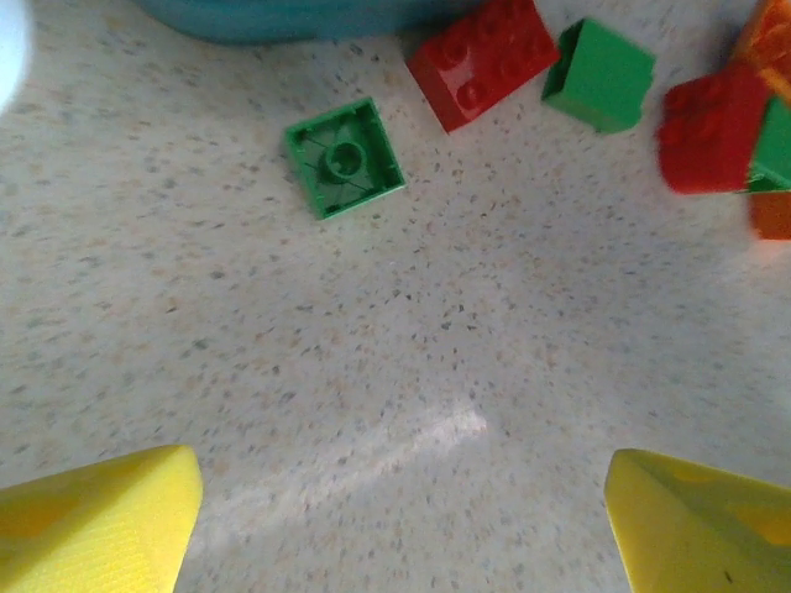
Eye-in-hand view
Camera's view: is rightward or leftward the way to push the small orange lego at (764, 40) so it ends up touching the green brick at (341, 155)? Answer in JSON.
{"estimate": "leftward"}
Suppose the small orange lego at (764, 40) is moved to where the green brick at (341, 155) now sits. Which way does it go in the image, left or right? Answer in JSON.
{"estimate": "left"}
